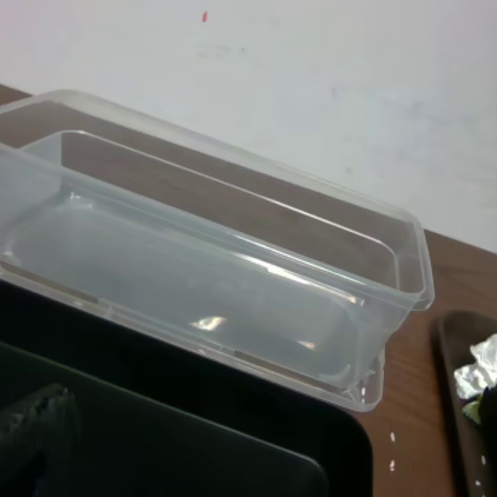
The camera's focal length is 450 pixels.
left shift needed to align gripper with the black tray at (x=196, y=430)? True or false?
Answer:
true
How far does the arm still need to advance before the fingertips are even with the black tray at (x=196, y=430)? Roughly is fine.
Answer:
12 cm or so.
